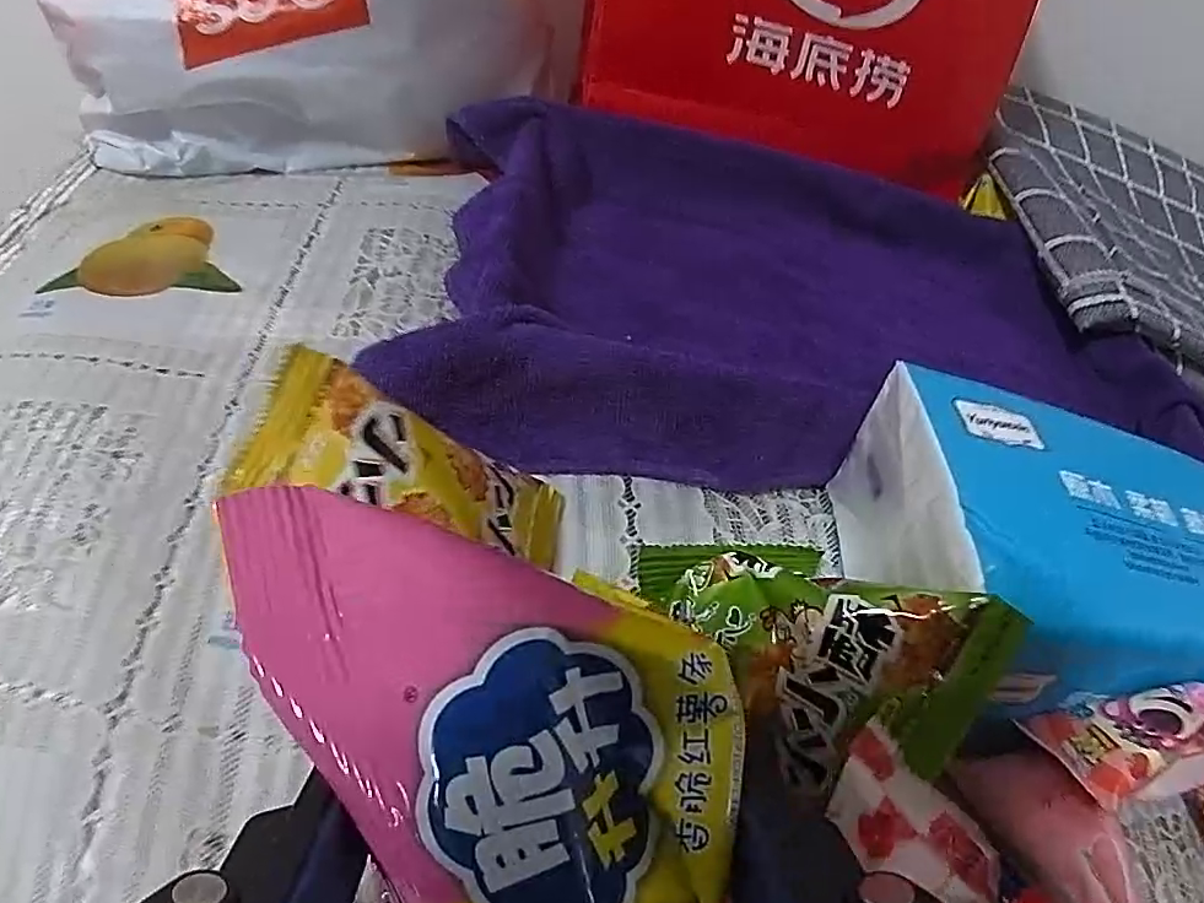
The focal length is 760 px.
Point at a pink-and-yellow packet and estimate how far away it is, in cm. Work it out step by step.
Position in the image: (529, 745)
Opposite edges: (366, 839), (710, 643)
Span in the image = sqrt((710 - 366)**2 + (839 - 643)**2) = 396 px
Actual span ~ 5.2 cm
Distance = focal length * actual span / span in the image = 760 * 5.2 / 396 = 10.0 cm
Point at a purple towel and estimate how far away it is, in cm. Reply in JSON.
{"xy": [673, 302], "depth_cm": 27.9}
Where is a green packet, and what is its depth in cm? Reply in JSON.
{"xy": [830, 657], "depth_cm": 14.3}
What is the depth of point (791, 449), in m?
0.213
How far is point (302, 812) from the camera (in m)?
0.091
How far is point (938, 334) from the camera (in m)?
0.300
